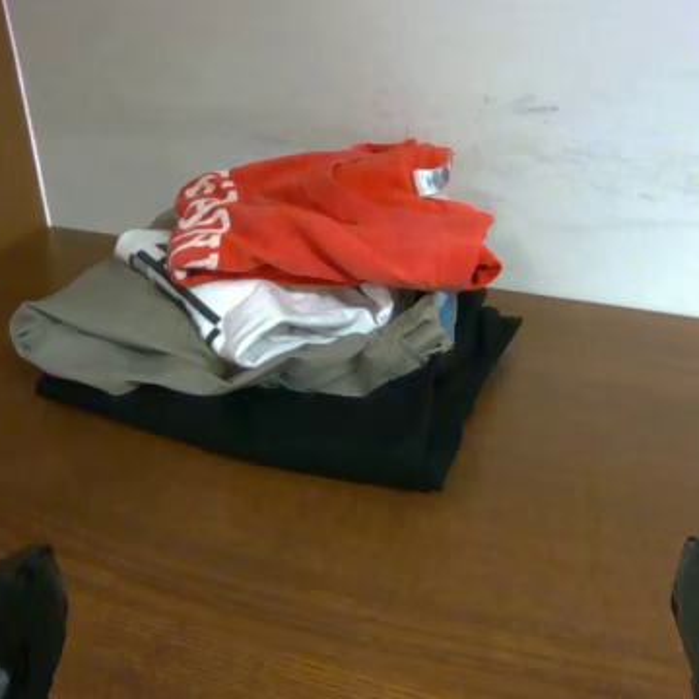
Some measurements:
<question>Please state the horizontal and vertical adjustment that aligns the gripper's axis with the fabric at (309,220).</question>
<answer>left by 4.2 centimeters and down by 3.1 centimeters</answer>
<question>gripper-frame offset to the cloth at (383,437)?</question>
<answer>right by 0.5 centimeters, down by 12.6 centimeters and forward by 22.4 centimeters</answer>
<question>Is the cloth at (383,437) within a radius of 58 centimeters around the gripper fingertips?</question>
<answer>yes</answer>
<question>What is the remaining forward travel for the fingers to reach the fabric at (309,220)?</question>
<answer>33.3 centimeters</answer>
